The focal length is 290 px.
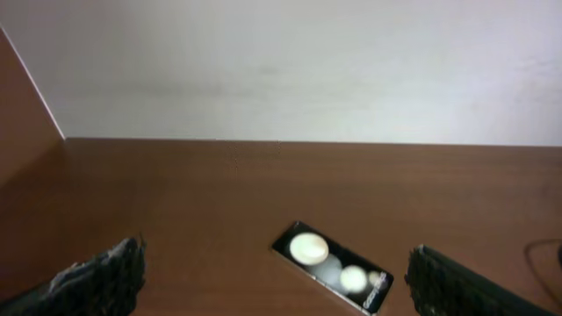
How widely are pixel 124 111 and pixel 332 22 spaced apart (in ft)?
1.633

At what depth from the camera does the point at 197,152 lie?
644mm

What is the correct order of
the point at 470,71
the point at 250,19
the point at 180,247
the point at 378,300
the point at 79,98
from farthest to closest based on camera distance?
the point at 79,98
the point at 470,71
the point at 250,19
the point at 180,247
the point at 378,300

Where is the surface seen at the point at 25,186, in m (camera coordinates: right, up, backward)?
(-0.494, -0.054, -0.542)

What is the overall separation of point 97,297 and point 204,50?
0.574m

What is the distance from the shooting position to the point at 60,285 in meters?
0.064

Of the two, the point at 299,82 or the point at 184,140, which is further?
the point at 184,140

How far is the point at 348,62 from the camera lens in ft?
1.905

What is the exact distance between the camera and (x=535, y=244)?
1.416 feet

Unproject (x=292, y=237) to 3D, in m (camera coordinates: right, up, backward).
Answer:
(0.016, -0.122, -0.440)

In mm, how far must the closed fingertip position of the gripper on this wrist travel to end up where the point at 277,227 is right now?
371

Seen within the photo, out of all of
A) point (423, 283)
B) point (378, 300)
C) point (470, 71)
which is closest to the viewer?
point (423, 283)

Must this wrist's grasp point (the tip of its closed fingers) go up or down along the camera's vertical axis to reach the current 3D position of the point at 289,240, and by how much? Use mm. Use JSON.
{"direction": "down", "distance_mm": 91}

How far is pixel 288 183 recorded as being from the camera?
552 mm

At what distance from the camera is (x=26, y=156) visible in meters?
0.603

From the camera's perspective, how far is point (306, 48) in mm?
568

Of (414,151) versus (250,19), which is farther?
(414,151)

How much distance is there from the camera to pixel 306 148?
65.6 centimetres

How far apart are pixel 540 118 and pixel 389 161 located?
363 millimetres

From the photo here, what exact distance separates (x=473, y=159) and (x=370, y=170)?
0.247 m

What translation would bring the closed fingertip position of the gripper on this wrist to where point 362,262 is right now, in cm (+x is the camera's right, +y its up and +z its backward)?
(11.4, -11.4, -30.6)

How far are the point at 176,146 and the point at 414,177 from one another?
52.5cm

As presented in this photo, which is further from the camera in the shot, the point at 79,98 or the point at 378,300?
the point at 79,98

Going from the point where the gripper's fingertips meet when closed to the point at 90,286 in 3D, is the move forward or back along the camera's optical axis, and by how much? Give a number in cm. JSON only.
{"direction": "back", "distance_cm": 2.6}

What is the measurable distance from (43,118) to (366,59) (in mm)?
728

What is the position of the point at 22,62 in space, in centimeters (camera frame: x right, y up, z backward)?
(-54.9, 20.3, -59.7)

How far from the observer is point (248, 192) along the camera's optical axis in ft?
1.737
